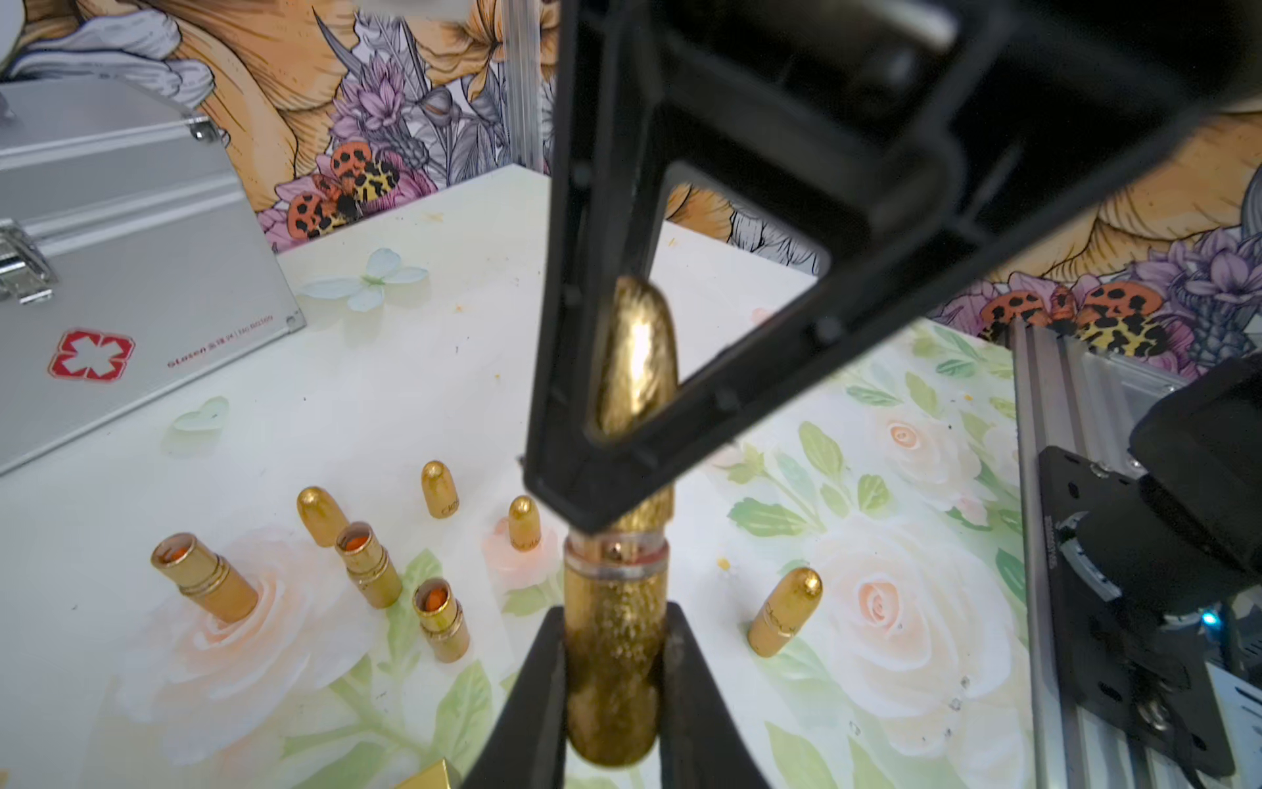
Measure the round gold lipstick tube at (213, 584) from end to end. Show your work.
True span ≈ 6.0 cm
Edge pixels: (159, 543), (251, 612)
Span in the image = √((251 − 159)² + (612 − 543)²) = 115 px
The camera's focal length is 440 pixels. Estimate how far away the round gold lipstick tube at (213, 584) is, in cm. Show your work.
Distance = focal length × true span / span in the image = 440 × 6.0 / 115 = 23.0 cm
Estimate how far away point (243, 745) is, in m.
0.207
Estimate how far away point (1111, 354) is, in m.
0.484
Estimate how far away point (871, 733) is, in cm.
23.0
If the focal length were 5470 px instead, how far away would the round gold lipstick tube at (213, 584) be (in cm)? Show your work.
Distance = focal length × true span / span in the image = 5470 × 6.0 / 115 = 285.4 cm
